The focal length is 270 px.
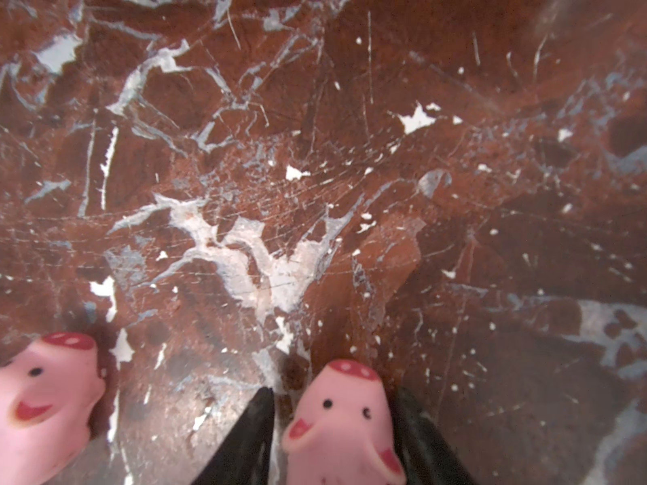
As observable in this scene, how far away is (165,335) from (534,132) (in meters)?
0.16

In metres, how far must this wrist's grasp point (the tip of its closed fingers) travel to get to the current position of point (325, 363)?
0.01

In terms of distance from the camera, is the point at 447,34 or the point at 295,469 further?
the point at 447,34

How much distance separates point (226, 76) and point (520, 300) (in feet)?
0.45

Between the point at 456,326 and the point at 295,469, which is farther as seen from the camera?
the point at 456,326

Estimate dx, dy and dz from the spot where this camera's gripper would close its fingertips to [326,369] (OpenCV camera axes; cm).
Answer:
(0.0, -1.2, -0.5)

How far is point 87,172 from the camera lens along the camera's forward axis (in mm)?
118

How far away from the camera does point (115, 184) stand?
11.6 cm

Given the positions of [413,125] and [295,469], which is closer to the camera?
[295,469]

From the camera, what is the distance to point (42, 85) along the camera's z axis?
124 mm

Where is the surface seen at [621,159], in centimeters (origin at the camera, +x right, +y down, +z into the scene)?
(10.4, -2.7, 9.3)

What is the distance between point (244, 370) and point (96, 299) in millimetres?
68

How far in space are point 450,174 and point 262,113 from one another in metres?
0.08

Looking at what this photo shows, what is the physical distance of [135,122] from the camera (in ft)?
0.38

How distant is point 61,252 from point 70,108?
58 millimetres

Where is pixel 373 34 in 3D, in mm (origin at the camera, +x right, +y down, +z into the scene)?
(20, -76, 107)

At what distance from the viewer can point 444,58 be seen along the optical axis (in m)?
0.10

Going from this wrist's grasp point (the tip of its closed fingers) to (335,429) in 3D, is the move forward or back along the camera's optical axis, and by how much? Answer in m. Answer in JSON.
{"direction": "back", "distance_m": 0.019}

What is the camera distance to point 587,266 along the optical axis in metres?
0.09

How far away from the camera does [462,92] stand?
0.10 m

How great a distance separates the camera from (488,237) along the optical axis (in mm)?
97

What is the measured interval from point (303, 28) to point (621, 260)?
0.14 meters

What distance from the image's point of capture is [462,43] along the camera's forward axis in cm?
10.3

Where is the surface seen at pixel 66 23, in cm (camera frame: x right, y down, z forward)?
(-11.3, -9.1, 12.5)

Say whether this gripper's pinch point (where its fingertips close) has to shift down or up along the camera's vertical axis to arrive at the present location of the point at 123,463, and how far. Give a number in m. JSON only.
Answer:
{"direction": "down", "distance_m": 0.030}
